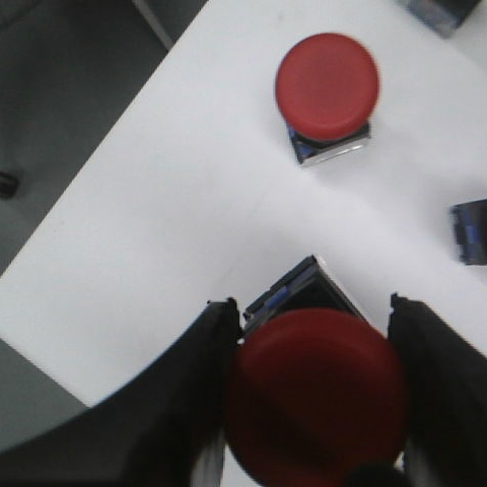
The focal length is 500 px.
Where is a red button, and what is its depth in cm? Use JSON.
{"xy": [328, 78], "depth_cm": 17.6}
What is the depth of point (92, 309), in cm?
25.2
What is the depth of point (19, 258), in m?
0.254
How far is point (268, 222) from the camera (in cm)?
25.1
